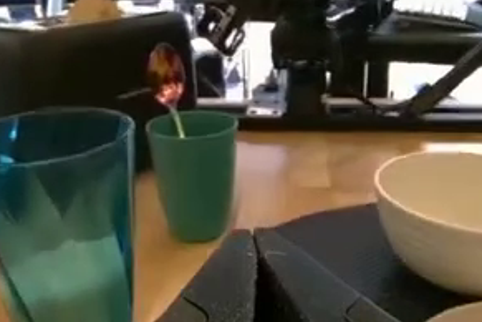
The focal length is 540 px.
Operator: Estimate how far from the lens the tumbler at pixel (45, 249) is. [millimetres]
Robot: Roughly 252 millimetres.
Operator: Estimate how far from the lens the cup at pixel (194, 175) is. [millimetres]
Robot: Roughly 447 millimetres.
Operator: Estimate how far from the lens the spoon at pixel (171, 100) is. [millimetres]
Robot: Roughly 497 millimetres.
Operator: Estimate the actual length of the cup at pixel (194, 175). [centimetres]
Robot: It's about 12.1 centimetres long.
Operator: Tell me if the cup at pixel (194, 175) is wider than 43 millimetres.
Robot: yes
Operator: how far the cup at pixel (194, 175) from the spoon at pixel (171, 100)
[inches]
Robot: My estimate is 3.4 inches.
